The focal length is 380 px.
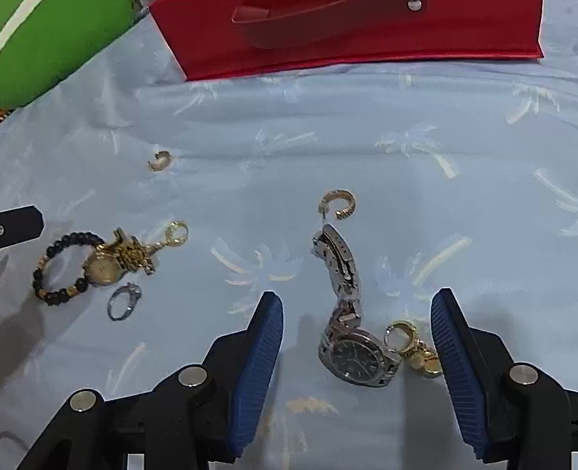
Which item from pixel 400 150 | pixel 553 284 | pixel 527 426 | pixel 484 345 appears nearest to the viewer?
pixel 527 426

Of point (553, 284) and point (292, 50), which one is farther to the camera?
point (292, 50)

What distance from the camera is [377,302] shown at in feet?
0.52

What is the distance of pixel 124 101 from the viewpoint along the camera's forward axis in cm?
36.0

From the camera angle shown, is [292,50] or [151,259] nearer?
[151,259]

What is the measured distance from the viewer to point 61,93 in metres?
0.48

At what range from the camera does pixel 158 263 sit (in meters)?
0.21

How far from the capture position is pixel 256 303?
177 mm

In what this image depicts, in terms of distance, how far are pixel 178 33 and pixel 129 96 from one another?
0.323ft

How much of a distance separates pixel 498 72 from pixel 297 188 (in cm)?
17.3

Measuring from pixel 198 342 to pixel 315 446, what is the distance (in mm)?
72

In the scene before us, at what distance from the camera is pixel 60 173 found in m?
0.32

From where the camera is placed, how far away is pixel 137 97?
35.4 cm

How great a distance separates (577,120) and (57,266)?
360mm

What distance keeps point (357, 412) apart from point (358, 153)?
14.3 centimetres

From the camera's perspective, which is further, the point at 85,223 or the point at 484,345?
the point at 85,223

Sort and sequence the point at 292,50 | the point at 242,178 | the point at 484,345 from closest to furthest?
the point at 484,345, the point at 242,178, the point at 292,50

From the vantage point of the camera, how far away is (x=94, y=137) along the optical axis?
33.5 cm

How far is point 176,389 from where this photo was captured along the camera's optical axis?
3.02 inches

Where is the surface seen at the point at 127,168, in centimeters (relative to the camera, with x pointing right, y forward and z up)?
(-12.8, 28.0, 4.9)

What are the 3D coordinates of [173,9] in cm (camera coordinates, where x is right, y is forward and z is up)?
(-10.6, 27.8, 18.7)

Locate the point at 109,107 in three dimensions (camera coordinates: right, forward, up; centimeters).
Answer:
(-19.9, 36.9, 13.1)

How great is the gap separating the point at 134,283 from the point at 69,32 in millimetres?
545
